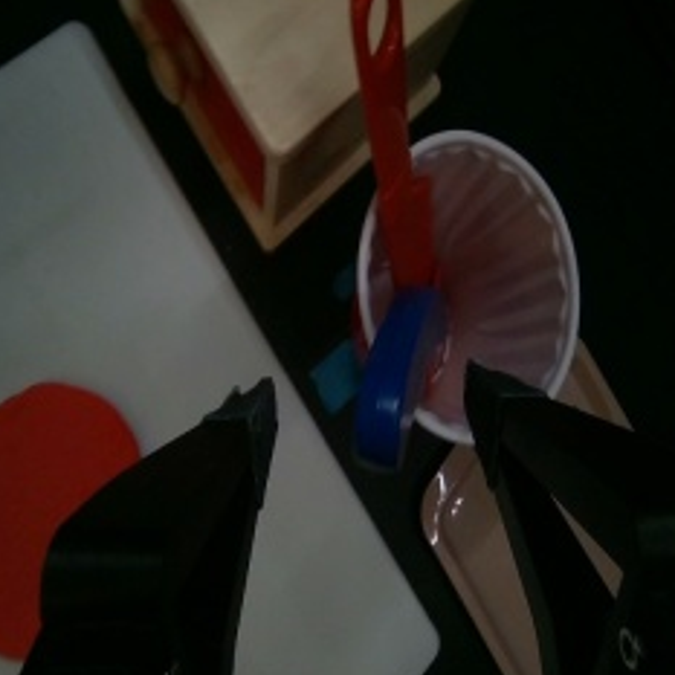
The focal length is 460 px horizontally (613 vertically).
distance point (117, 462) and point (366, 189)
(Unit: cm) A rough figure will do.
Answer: Approx. 19 centimeters.
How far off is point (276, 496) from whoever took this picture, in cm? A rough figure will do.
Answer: Approx. 26 centimeters.
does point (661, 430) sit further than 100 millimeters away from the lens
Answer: Yes.
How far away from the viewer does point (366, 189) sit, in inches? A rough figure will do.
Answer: Approx. 12 inches.
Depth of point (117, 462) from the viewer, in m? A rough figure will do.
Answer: Approx. 0.25 meters.
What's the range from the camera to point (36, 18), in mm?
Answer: Approx. 267 millimeters.
